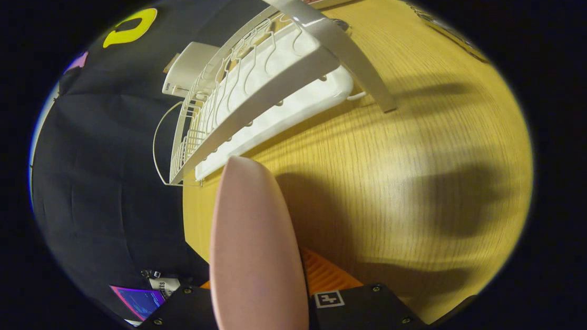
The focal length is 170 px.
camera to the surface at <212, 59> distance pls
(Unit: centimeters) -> 25.6 cm
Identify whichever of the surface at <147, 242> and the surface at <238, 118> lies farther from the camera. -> the surface at <147, 242>
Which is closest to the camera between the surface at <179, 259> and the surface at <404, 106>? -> the surface at <404, 106>
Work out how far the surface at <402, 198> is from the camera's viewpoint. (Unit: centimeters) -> 9.7 cm
